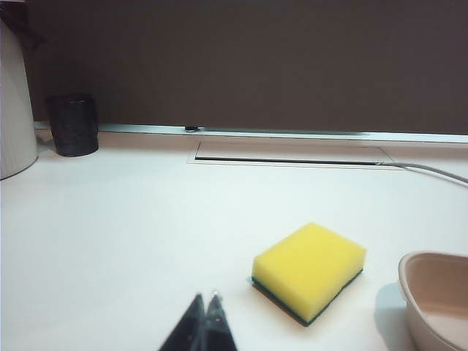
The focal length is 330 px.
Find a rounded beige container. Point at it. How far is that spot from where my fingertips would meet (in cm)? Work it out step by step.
Where the fingertips would meet: at (207, 309), depth ≈ 9.5 cm
Rounded beige container: at (18, 145), depth ≈ 52.6 cm
Ahead = object depth − fingertip depth = 52.6 − 9.5 = 43.1 cm
Right of the fingertips ≈ -34.0 cm
Down from the fingertips ≈ -8.6 cm
Distance = √(ahead² + right² + down²) = √(43.1² + (-34.0)² + (-8.6)²) = 55.6 cm
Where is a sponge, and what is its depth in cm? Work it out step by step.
Pixel: (303, 272)
Opposite edges: (281, 240), (337, 294)
Size in pixels = √((337 − 281)² + (294 − 240)²) = 78 px
Actual size ≈ 7.2 cm
Distance = focal length × actual size ÷ size in pixels = 330 × 7.2 ÷ 78 = 30.5 cm
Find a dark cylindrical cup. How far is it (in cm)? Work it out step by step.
Pixel: (72, 111)
Opposite edges: (69, 94), (77, 155)
Size in pixels = √((77 − 69)² + (155 − 94)²) = 62 px
Actual size ≈ 11.0 cm
Distance = focal length × actual size ÷ size in pixels = 330 × 11.0 ÷ 62 = 58.5 cm
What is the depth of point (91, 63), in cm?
66.9
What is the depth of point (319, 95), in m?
0.686
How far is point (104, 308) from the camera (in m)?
0.300
